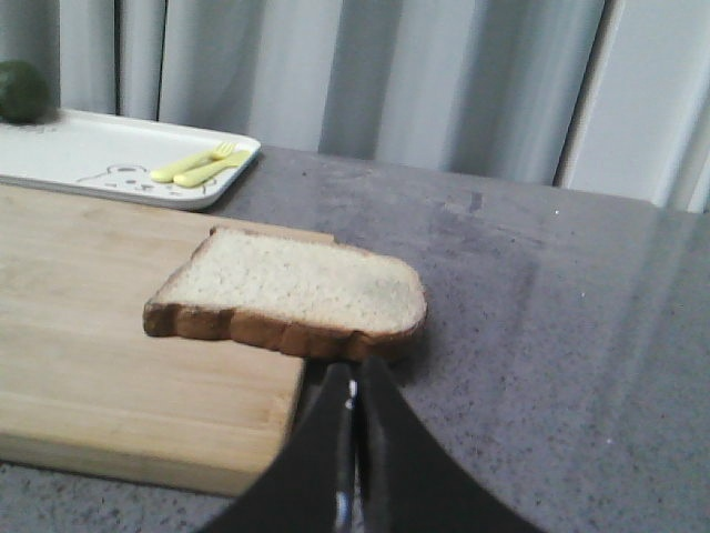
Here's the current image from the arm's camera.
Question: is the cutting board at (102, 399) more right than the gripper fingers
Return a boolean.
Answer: false

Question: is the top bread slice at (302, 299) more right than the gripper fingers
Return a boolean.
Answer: false

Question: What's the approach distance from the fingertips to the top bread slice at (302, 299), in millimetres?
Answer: 164 mm

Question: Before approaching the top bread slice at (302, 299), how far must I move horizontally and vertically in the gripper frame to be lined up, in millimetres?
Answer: left by 30 mm, then down by 53 mm

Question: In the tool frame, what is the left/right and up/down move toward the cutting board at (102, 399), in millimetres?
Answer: left by 104 mm, then down by 62 mm

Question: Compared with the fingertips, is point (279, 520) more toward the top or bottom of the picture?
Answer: bottom

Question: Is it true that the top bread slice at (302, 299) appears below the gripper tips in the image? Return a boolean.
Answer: false

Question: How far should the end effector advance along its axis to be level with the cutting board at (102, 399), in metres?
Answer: 0.089 m

